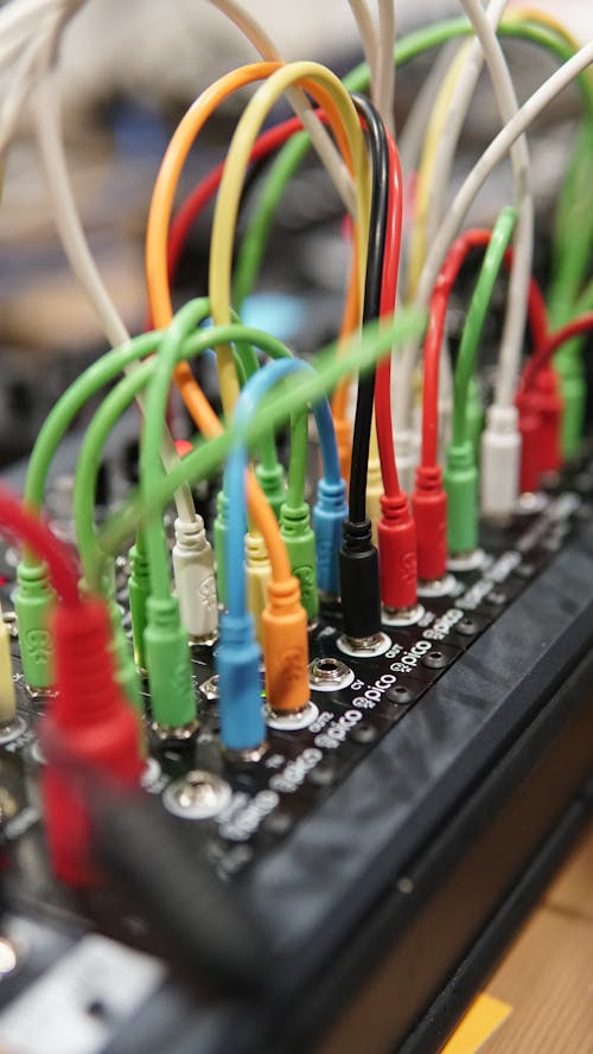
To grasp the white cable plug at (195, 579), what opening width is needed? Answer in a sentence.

The white cable plug at (195, 579) is approximately 0.007 m in width.

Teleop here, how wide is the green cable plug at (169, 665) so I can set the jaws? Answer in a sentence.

The true width of the green cable plug at (169, 665) is 0.008 m.

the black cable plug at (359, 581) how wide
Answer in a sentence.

The estimated width of the black cable plug at (359, 581) is 0.007 m.

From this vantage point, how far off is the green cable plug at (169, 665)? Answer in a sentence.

The green cable plug at (169, 665) sits 0.295 m from the camera.

